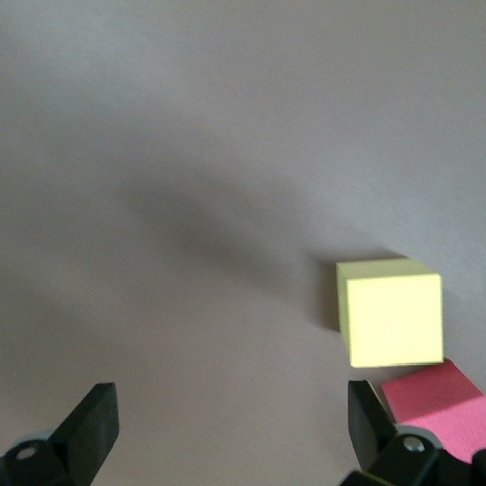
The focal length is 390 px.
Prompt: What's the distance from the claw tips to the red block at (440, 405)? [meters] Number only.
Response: 0.185

